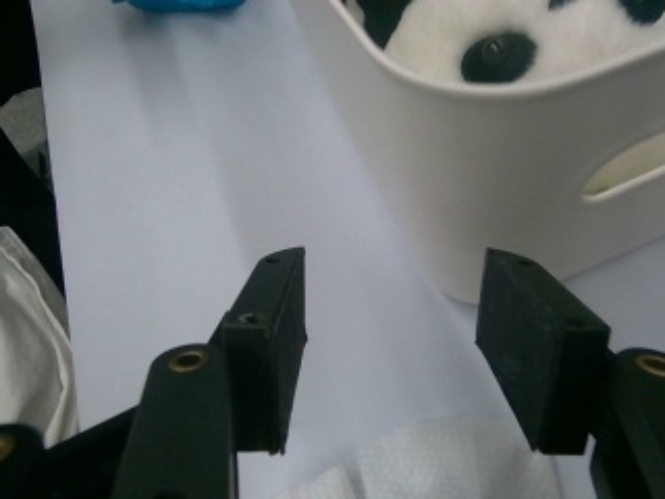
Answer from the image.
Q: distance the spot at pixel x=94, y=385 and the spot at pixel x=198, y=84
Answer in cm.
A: 23 cm
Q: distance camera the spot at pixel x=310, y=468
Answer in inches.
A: 8 in
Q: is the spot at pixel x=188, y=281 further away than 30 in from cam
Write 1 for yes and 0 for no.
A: 0
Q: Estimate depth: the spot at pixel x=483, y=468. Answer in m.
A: 0.18 m
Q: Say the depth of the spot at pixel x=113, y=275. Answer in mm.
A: 287 mm
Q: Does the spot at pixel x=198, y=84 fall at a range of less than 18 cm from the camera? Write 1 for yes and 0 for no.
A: 0
